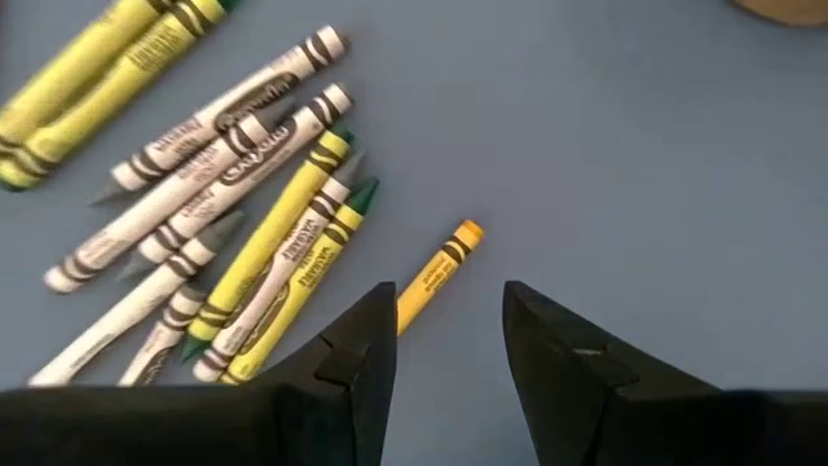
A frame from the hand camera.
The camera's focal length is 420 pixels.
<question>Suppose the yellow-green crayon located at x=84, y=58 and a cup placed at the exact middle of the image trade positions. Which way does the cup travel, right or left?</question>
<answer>left</answer>
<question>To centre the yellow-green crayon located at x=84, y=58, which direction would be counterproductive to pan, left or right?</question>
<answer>right</answer>
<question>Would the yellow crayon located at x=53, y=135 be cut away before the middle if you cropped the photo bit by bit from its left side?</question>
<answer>yes</answer>
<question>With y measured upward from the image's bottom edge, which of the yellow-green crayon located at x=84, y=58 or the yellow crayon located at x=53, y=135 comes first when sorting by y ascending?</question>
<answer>the yellow crayon</answer>
